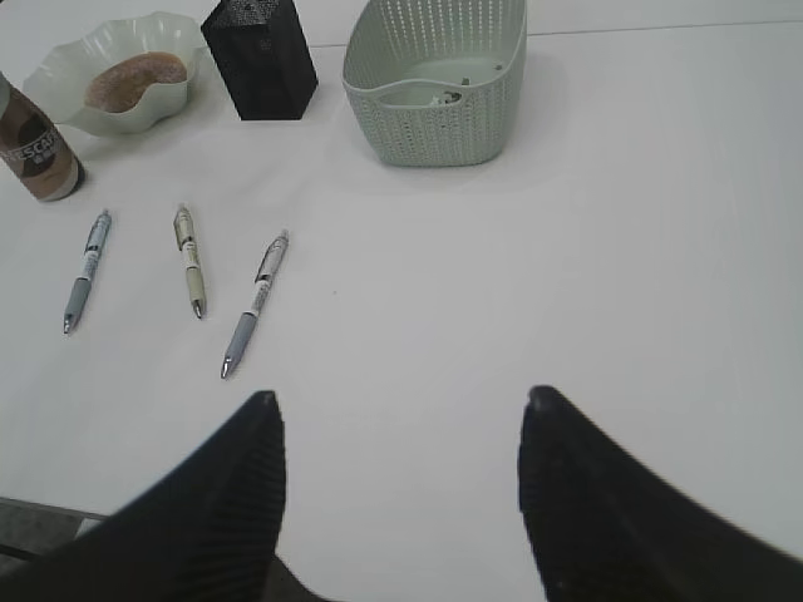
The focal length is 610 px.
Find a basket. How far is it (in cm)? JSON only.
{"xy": [433, 69], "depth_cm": 67.7}
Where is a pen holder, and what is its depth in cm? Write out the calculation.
Pixel: (255, 36)
Edge pixels: (220, 72), (305, 45)
Apparent size = √((305 − 220)² + (72 − 45)²) = 89 px
Physical size ≈ 9.3 cm
Depth = focal length × physical size ÷ apparent size = 610 × 9.3 ÷ 89 = 63.7 cm
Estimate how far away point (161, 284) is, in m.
0.537
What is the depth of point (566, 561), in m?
0.094
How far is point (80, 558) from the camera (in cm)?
6.7
